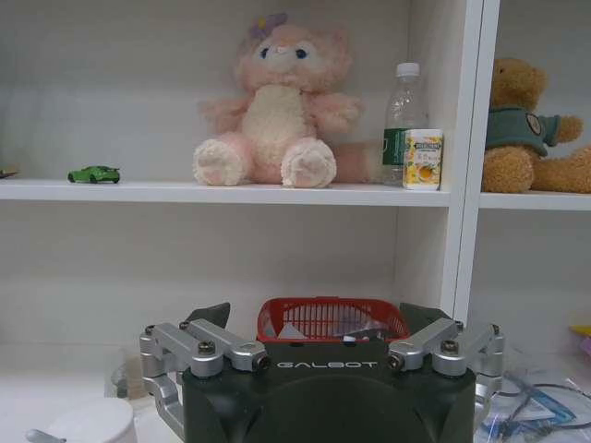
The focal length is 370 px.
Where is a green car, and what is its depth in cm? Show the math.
Pixel: (94, 174)
Edge pixels: (67, 174), (119, 174)
Size in pixels = 119 - 67 = 52 px
Real size ≈ 7.8 cm
Depth = focal length · real size / size in pixels = 370 · 7.8 / 52 = 55.5 cm
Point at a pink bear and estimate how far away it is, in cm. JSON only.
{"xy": [273, 101], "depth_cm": 55.1}
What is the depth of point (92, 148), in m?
0.687
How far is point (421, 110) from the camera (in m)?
0.533
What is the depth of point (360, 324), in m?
0.719
